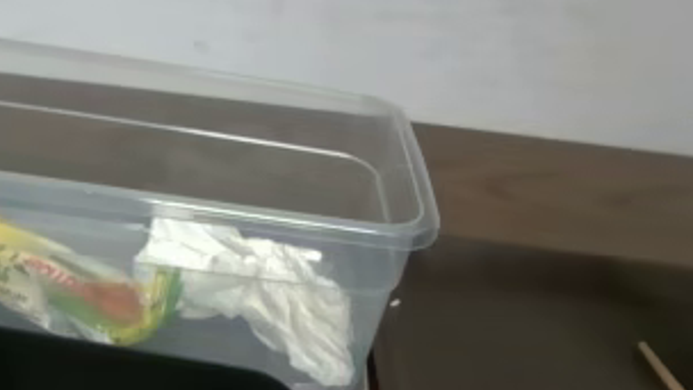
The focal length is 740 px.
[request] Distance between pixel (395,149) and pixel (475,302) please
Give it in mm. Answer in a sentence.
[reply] The direct distance between pixel (395,149) and pixel (475,302) works out to 128 mm.
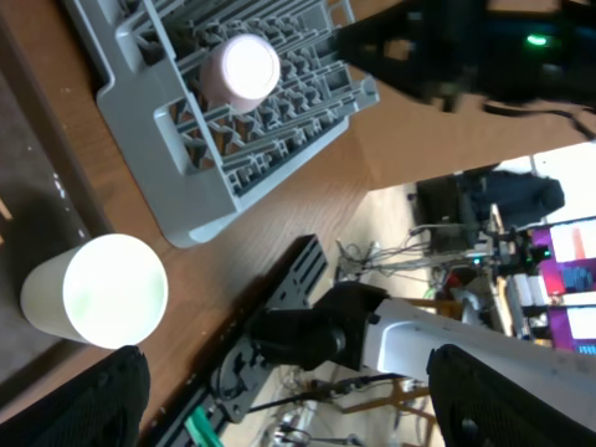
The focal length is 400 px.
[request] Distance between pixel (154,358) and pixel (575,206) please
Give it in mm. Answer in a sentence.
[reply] The direct distance between pixel (154,358) and pixel (575,206) works out to 3310 mm.
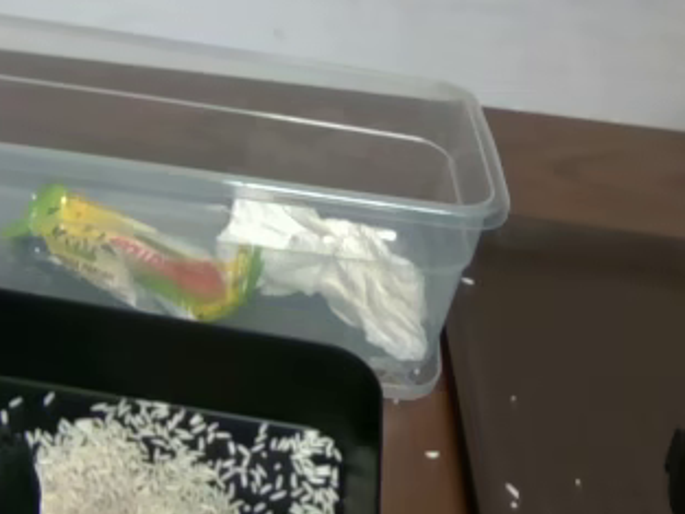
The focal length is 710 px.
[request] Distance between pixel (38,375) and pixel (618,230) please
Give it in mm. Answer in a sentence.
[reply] The direct distance between pixel (38,375) and pixel (618,230) works out to 353 mm.
